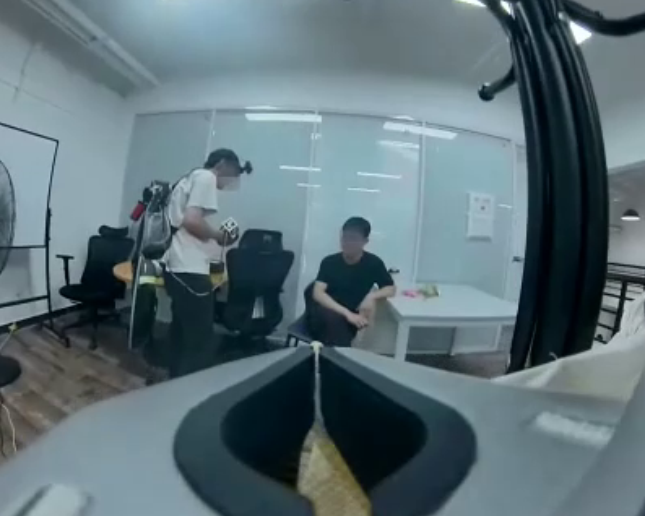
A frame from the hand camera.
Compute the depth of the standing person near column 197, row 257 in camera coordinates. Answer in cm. approx. 113.5 centimeters
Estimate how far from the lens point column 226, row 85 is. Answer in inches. approx. 81.3 inches
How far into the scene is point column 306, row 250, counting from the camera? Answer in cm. approx. 226.1 centimeters
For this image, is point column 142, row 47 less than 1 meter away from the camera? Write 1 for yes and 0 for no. 0
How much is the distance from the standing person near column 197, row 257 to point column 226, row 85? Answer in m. approx. 2.064 meters
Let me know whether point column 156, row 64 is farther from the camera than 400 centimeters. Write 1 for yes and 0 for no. 0
